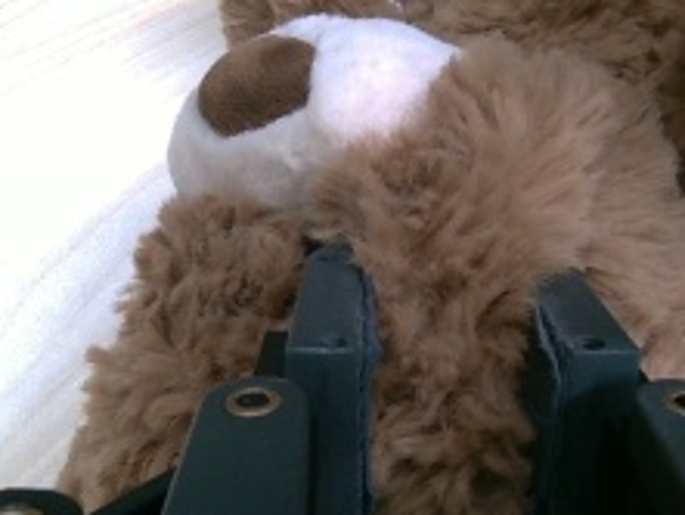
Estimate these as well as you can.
the white muzzle at (339, 97)-the spot at pixel (69, 305) closer to camera = The white muzzle at (339, 97).
the spot at pixel (271, 125) distance from viewpoint = 12 centimetres.
the spot at pixel (172, 88) to the spot at pixel (348, 193) depth separation = 11 centimetres.
the spot at pixel (460, 473) camera distance = 9 centimetres.
viewer distance to the spot at pixel (97, 336) = 18 centimetres.
3D dist the white muzzle at (339, 97) to the spot at pixel (69, 305) = 11 centimetres.
true distance the spot at pixel (348, 193) to the spot at pixel (172, 88) = 13 centimetres.
